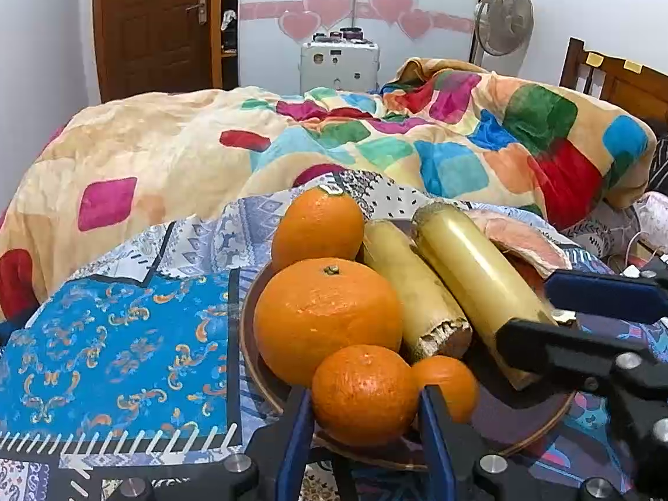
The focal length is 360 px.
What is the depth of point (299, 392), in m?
0.11
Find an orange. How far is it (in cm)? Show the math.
Pixel: (366, 393)
Edge pixels: (312, 395), (418, 395)
Size in the image = 418 - 312 = 106 px
True size ≈ 3.5 cm
Distance from the camera = focal length * true size / size in the image = 360 * 3.5 / 106 = 11.9 cm
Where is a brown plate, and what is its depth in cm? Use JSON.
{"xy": [512, 419], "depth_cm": 15.2}
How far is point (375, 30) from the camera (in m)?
1.53
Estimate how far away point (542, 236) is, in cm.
21.0
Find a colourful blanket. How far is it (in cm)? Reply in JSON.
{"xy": [567, 150], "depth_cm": 52.8}
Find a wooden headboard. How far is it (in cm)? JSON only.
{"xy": [635, 90], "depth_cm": 90.8}
